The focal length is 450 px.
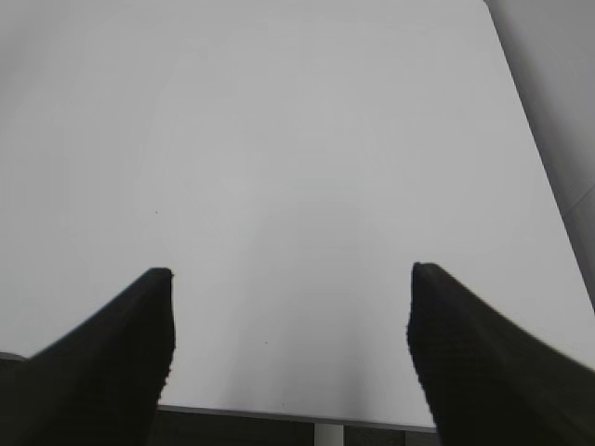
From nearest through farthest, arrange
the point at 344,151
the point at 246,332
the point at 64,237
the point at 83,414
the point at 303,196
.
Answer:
the point at 83,414 < the point at 246,332 < the point at 64,237 < the point at 303,196 < the point at 344,151

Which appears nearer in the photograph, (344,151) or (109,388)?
(109,388)

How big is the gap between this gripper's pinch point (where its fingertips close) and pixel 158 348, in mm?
36

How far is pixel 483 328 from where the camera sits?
0.09m

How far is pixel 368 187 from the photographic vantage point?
42.8 centimetres

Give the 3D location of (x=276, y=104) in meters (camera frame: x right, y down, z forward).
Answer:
(-0.024, -0.108, 0.483)

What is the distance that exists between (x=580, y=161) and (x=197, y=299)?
0.41 metres

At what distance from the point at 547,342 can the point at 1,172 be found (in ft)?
1.54

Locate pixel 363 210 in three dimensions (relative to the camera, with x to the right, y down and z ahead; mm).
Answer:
(57, 4, 411)

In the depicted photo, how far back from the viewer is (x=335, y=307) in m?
0.35

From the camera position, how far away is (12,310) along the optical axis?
0.33 m

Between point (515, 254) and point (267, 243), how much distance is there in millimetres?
215

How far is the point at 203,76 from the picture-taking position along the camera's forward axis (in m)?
0.50

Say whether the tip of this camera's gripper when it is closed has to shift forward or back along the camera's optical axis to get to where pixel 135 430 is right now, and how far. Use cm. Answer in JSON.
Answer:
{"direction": "back", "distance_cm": 2.7}

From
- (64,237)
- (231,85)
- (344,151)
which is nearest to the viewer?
(64,237)

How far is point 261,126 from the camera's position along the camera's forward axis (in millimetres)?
461

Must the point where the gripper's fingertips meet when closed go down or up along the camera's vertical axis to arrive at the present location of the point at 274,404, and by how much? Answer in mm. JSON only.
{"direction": "down", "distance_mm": 109}

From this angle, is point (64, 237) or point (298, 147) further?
point (298, 147)

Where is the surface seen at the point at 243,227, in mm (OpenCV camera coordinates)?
(-48, 18, 390)

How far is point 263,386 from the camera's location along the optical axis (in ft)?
1.04

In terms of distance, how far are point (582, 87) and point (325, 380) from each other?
1.341 ft

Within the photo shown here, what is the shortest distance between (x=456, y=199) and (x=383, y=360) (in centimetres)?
17.5

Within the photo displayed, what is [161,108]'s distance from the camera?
0.46 meters

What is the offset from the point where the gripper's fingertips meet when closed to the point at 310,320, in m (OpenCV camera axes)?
(0.010, 0.061, 0.225)

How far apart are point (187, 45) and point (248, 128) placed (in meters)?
0.15

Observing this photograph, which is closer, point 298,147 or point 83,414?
point 83,414

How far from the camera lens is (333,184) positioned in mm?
426
